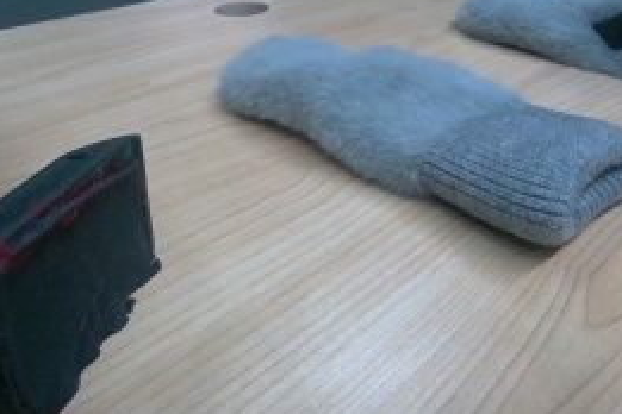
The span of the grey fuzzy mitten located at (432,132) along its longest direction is 21 centimeters.
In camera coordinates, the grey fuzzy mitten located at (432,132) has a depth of 23 centimeters.
